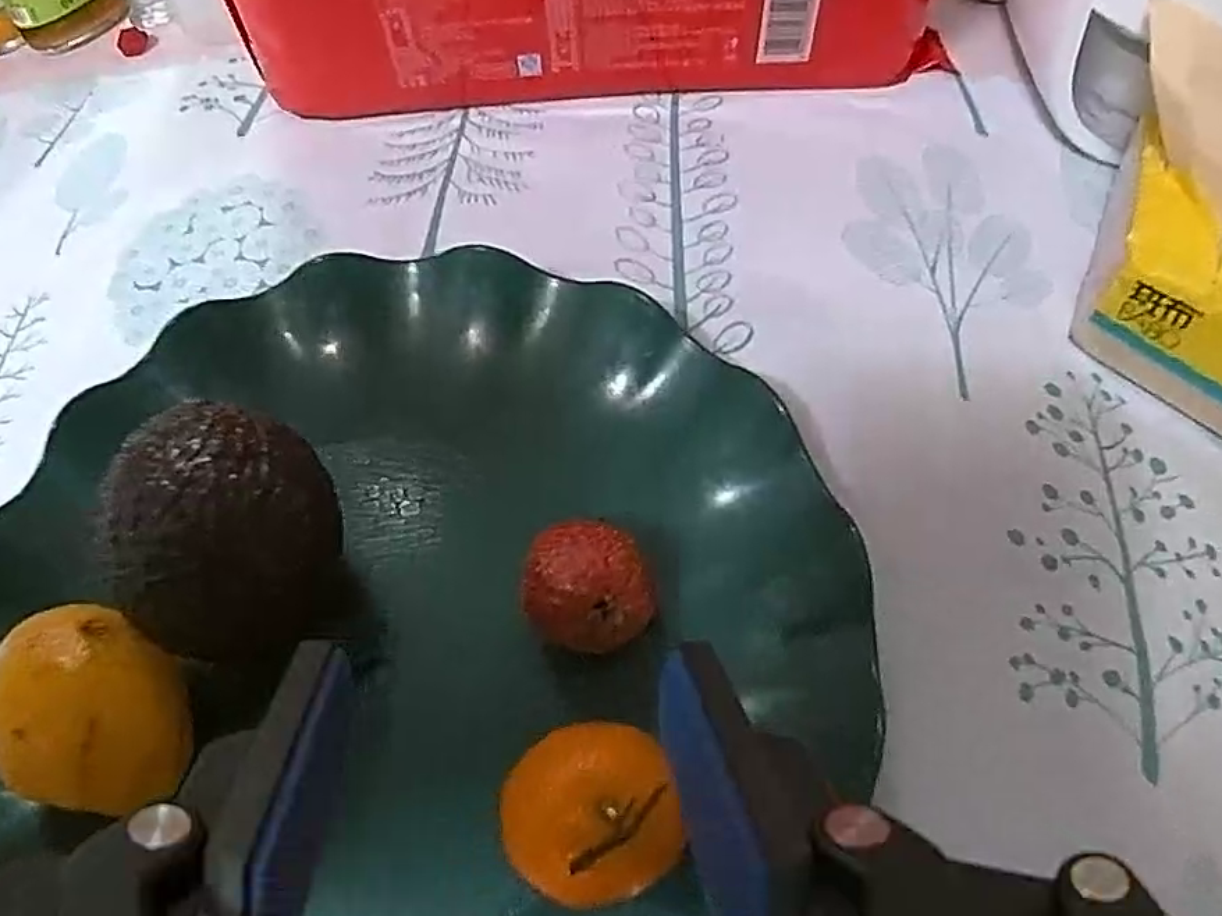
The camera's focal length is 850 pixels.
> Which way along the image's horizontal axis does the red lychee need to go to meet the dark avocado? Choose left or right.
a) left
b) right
a
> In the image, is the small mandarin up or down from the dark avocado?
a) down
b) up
a
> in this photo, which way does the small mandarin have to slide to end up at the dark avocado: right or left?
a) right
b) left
b
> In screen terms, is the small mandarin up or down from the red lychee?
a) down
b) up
a
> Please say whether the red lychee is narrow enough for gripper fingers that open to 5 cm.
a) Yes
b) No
a
